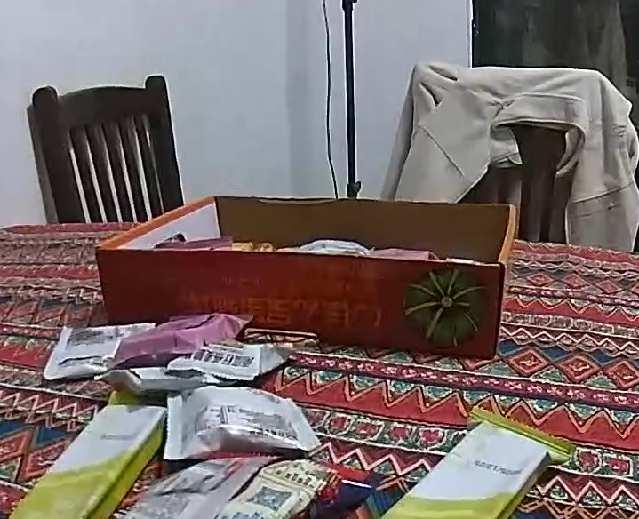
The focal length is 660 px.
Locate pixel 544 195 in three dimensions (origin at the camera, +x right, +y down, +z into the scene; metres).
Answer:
(0.475, -0.151, 1.357)

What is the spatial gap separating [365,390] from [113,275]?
24.0 cm

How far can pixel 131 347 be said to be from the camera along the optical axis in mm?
439

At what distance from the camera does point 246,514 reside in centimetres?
23.1

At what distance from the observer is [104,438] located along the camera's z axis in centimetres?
32.5

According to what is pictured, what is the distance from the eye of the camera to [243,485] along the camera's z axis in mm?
247

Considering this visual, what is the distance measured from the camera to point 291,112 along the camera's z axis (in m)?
2.171

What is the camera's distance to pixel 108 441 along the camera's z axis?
1.057 feet

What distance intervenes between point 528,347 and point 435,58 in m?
1.684

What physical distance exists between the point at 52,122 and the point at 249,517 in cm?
100.9

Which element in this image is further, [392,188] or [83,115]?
[392,188]

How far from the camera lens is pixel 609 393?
1.286 ft

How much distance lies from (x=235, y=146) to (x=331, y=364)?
144.9 cm

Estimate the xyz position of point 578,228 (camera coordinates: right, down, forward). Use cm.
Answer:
(53.9, -8.0, 131.8)

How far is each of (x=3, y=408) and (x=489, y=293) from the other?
338 mm

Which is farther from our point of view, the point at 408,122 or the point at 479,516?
the point at 408,122

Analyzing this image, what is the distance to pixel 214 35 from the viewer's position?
5.504ft

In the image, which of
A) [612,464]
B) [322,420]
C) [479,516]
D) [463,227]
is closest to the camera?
[479,516]

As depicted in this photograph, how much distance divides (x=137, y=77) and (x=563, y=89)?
0.895m

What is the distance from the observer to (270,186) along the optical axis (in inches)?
81.06

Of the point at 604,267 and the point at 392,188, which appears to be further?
the point at 392,188

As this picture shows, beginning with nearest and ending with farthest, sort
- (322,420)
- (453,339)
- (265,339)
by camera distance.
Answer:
(322,420) → (453,339) → (265,339)

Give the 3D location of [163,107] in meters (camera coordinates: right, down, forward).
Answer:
(-0.337, -0.341, 1.394)
